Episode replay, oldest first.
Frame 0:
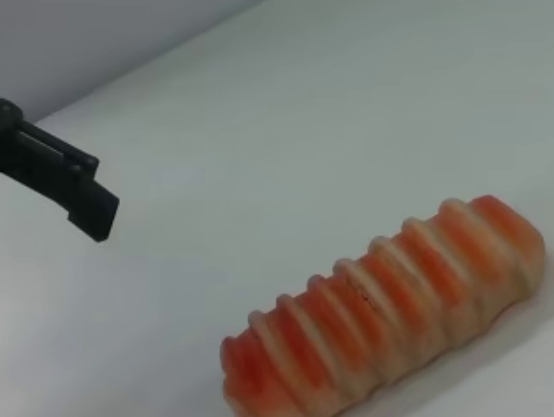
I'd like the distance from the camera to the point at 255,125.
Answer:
approx. 697 millimeters
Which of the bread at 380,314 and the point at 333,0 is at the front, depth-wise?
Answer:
the bread at 380,314
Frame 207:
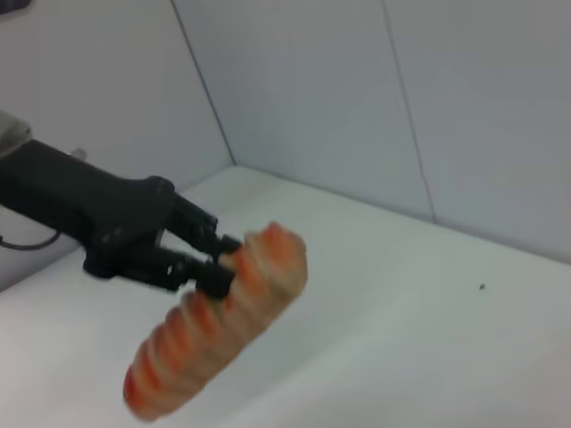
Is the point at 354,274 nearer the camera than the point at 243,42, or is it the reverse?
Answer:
the point at 354,274
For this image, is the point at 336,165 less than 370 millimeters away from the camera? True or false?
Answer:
false
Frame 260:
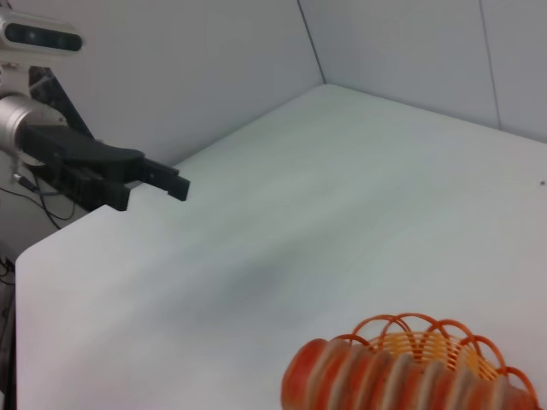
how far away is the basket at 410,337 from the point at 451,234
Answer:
approx. 141 millimeters
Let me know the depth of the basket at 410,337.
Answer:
approx. 374 millimeters
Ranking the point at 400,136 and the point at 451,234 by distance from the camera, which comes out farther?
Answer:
the point at 400,136
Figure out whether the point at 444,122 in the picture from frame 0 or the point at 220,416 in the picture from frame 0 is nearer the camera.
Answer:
the point at 220,416 in the picture from frame 0
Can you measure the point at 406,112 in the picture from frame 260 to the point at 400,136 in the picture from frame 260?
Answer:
approx. 66 millimeters
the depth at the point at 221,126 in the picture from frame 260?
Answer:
approx. 897 millimeters
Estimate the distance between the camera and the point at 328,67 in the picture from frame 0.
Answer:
approx. 730 millimeters
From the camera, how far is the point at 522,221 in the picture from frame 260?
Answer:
approx. 458 millimeters
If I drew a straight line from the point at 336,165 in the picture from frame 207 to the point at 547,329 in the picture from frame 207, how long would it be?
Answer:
approx. 342 millimeters
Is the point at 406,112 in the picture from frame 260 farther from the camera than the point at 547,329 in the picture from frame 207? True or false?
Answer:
true
